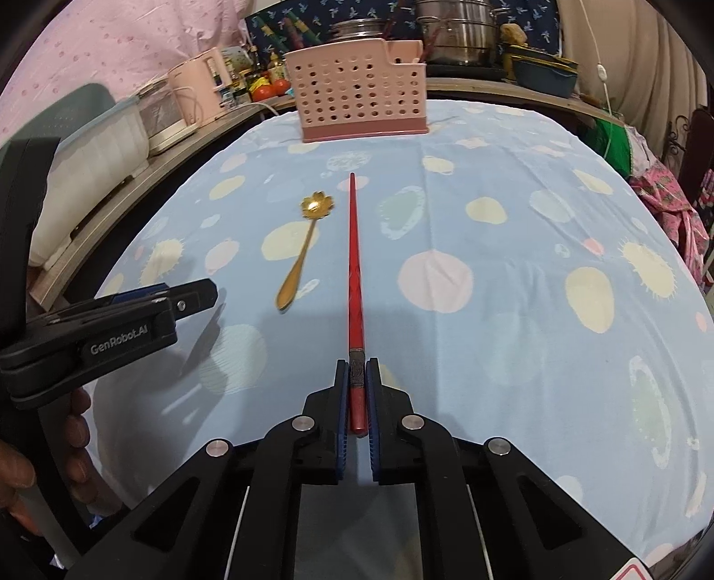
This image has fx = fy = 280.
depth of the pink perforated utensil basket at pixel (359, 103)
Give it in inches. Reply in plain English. The depth is 12.6in.
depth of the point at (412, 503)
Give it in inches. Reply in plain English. The depth is 3.3in.
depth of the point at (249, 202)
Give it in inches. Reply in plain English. The depth is 10.5in.
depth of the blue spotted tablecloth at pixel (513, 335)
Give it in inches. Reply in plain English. The depth is 5.0in.
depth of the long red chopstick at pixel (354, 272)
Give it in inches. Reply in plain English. The depth is 6.6in.
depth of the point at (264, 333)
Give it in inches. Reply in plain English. The depth is 6.1in.
